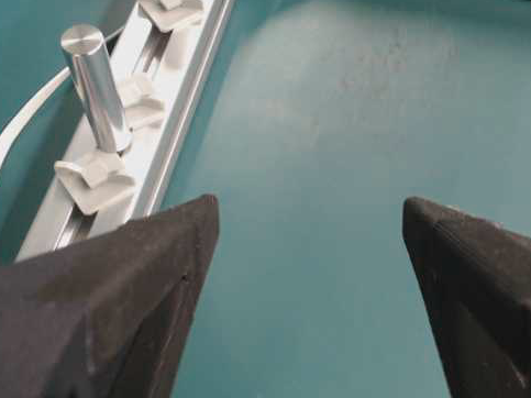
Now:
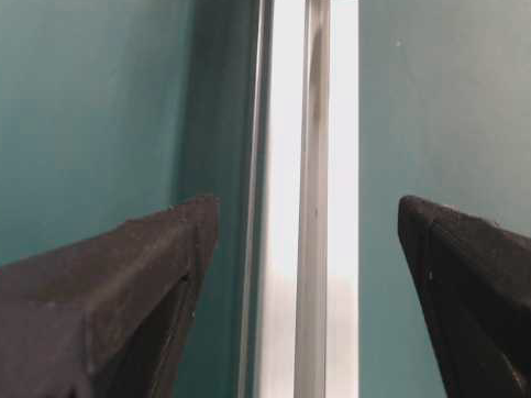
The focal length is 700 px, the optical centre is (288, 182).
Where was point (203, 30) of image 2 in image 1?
out of view
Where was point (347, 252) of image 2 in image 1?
out of view
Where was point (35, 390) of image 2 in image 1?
on the gripper
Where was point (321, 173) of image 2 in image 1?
out of view
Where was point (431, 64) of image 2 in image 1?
out of view
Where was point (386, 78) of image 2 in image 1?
out of view
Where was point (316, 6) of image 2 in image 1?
out of view
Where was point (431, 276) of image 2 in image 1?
on the gripper
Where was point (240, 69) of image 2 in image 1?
out of view
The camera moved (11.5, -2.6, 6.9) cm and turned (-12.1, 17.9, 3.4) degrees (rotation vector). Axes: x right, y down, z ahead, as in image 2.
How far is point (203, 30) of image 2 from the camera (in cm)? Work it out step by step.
Match in image 1: out of view, so can't triangulate
Estimated depth ≈ 24.2 cm
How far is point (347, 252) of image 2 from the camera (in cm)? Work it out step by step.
Match in image 1: out of view, so can't triangulate
Estimated depth ≈ 19.9 cm
